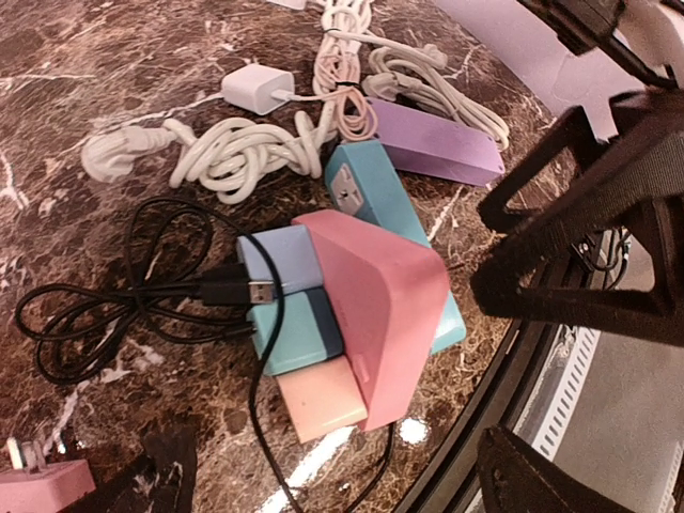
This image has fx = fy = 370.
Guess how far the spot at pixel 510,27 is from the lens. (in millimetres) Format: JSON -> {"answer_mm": 491}
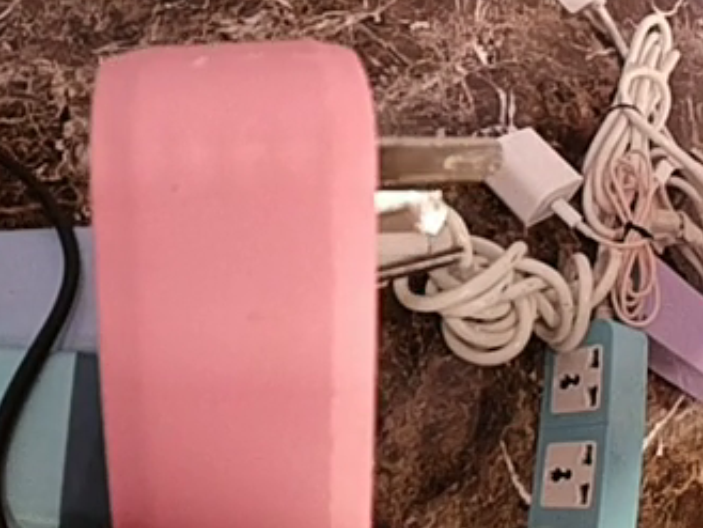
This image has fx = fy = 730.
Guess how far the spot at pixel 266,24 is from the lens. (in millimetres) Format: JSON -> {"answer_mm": 337}
